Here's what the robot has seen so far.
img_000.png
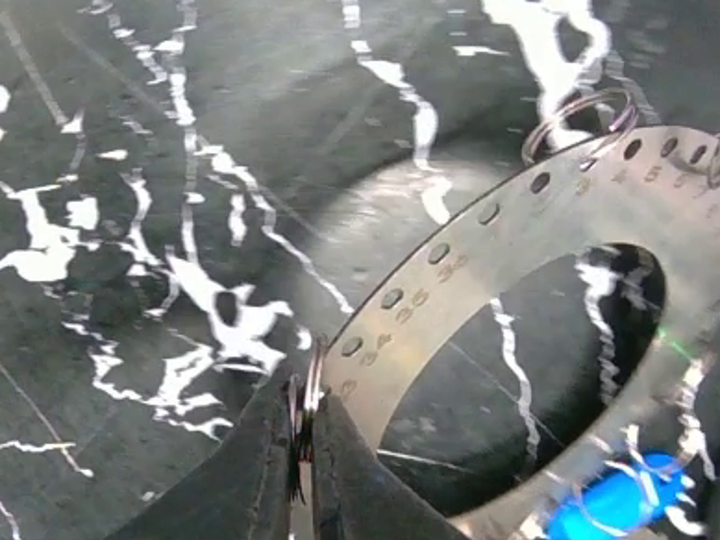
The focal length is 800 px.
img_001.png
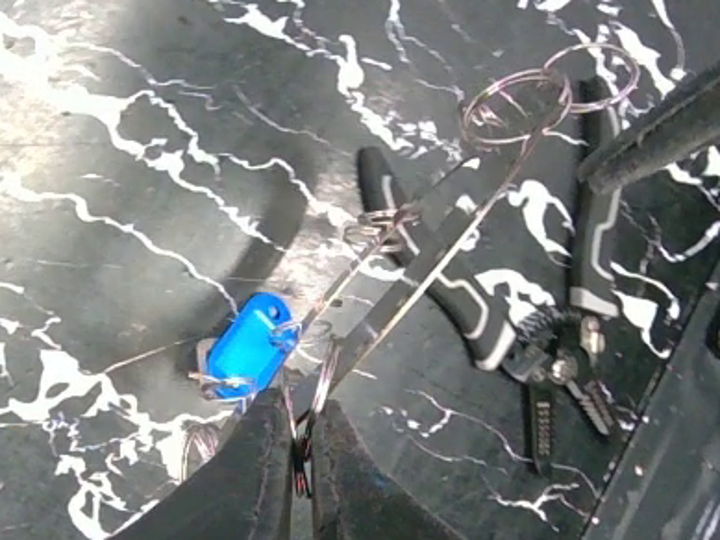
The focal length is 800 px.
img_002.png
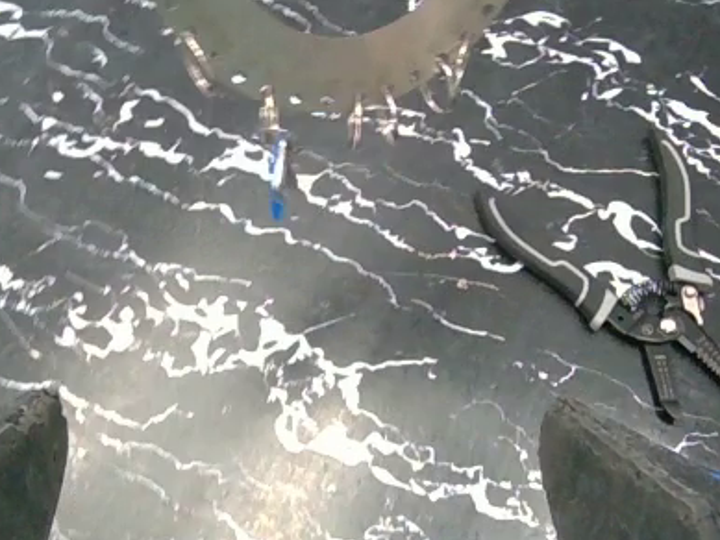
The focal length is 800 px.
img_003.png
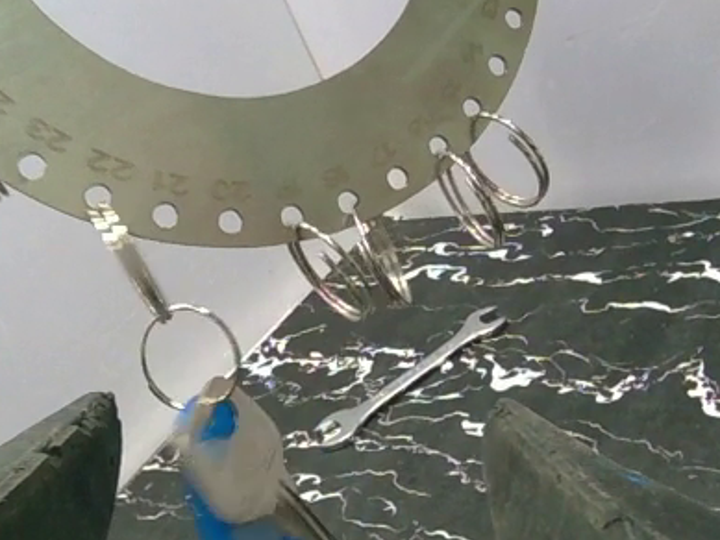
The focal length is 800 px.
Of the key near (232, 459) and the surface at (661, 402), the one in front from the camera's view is the key near (232, 459).
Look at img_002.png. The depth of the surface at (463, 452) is 15.9 inches.
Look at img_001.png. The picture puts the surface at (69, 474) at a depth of 11.3 inches.
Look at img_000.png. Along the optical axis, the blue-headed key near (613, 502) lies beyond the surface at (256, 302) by 1.7 inches.
